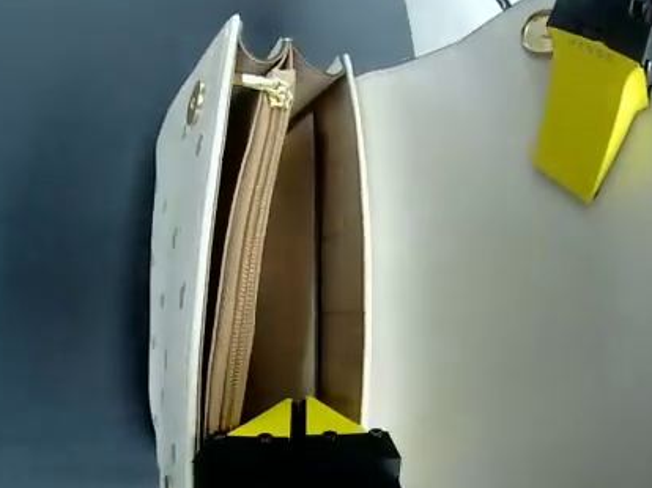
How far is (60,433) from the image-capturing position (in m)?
0.121

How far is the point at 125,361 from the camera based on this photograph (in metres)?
0.159

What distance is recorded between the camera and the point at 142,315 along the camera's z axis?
17.0 centimetres

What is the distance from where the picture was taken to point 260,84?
0.095 meters

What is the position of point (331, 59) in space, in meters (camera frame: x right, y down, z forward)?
(0.009, -0.195, 0.314)

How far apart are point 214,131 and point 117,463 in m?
0.196

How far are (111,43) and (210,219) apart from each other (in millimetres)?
197

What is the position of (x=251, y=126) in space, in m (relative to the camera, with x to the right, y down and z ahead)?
(-0.021, -0.035, 0.092)

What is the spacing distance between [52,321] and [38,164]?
0.298ft

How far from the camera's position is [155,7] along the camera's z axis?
18.8 centimetres

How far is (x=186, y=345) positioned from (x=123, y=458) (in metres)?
0.148

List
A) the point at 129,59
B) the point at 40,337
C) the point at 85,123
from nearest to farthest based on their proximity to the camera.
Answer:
the point at 40,337
the point at 85,123
the point at 129,59

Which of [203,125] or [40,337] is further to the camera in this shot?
[40,337]

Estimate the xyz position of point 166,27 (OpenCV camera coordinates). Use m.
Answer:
(-0.116, -0.169, 0.194)

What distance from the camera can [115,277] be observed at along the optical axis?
0.162 meters

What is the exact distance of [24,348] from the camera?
0.118 meters

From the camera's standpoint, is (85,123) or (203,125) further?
(85,123)

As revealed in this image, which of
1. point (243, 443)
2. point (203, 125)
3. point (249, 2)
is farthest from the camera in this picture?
point (249, 2)

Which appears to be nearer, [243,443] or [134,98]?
[243,443]

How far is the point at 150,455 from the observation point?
15.5 cm

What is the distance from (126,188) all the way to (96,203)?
2.1 centimetres

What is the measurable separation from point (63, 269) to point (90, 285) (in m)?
0.019

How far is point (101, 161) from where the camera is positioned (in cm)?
16.2
